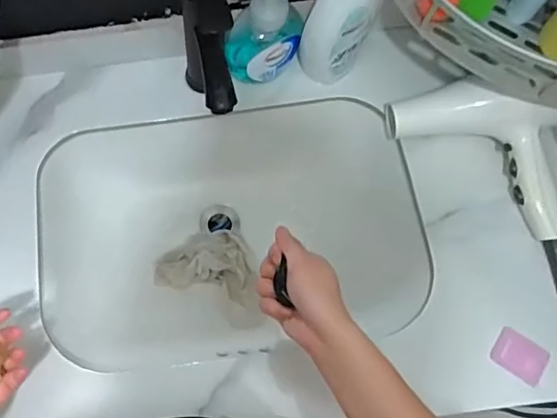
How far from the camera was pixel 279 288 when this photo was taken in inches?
18.27

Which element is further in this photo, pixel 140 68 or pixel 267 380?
pixel 140 68

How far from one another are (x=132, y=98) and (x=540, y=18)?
446 mm

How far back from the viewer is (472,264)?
0.621m

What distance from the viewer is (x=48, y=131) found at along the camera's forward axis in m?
0.580

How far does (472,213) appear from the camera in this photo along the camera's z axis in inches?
23.73

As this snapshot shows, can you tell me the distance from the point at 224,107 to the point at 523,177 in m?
0.335

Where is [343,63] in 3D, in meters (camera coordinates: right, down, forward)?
(0.070, -0.168, 0.601)

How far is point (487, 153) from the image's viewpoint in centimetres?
61.4

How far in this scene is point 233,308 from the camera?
0.629m

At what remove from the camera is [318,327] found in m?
0.439

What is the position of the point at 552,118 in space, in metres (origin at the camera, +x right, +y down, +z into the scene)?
(0.279, -0.094, 0.582)

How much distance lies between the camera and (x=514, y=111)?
1.891 ft

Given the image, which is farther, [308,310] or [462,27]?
[462,27]

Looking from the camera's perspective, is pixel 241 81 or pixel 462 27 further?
pixel 241 81

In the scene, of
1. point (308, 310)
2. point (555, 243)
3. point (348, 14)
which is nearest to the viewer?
point (308, 310)

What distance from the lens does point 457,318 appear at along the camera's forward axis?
636mm

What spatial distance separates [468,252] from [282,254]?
0.257m

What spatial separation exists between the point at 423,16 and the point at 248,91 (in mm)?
212

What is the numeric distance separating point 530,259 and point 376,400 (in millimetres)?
286

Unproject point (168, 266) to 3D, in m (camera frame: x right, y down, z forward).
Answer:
(-0.151, 0.078, 0.660)

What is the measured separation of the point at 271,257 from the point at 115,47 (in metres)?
0.350

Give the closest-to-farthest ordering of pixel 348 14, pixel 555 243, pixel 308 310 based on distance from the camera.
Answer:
pixel 308 310, pixel 348 14, pixel 555 243
